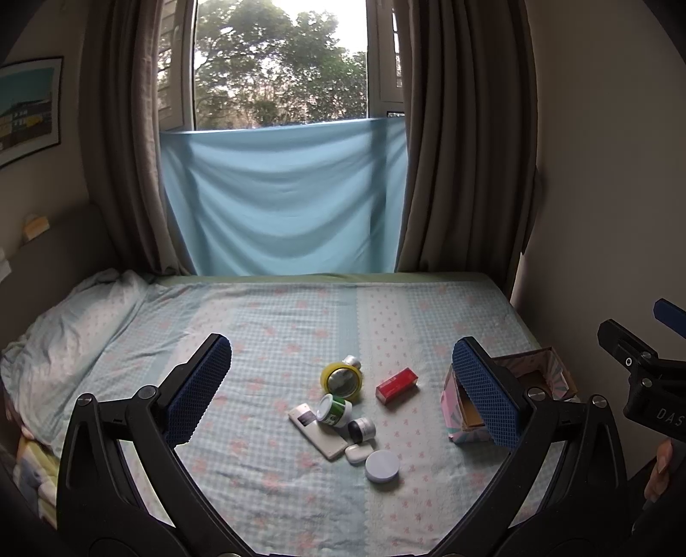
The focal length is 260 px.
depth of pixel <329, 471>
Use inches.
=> 16.7 inches.
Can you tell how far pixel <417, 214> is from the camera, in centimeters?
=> Pixel <417, 214> sits about 100.3 centimeters away.
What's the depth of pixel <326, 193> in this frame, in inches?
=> It's roughly 46.1 inches from the lens.
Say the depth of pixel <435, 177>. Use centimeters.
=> Its depth is about 92.3 centimeters.
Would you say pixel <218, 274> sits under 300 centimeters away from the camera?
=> yes
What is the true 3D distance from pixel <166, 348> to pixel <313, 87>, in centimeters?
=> Close to 119.1 centimeters.
